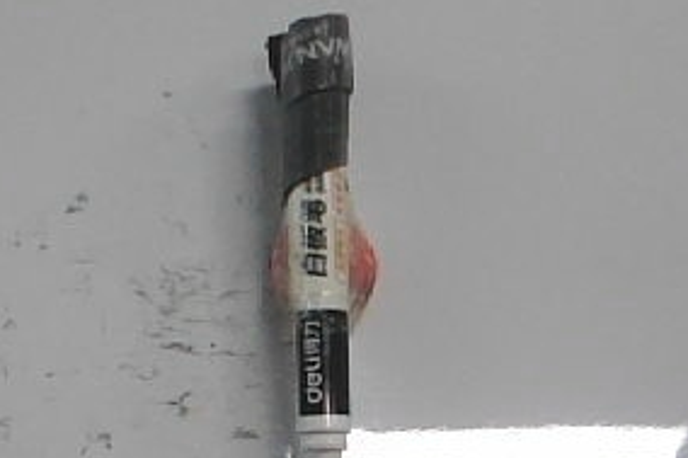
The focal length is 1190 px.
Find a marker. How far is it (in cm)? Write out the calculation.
Location: (320, 262)
Edges: (272, 274), (374, 272)
Span in the image = sqrt((374 - 272)^2 + (274 - 272)^2) = 102 px
True span: about 2.8 cm
Depth = focal length * true span / span in the image = 1190 * 2.8 / 102 = 32.7 cm
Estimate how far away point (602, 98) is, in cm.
34.4
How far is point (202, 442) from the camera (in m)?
0.34
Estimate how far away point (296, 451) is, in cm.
33.4
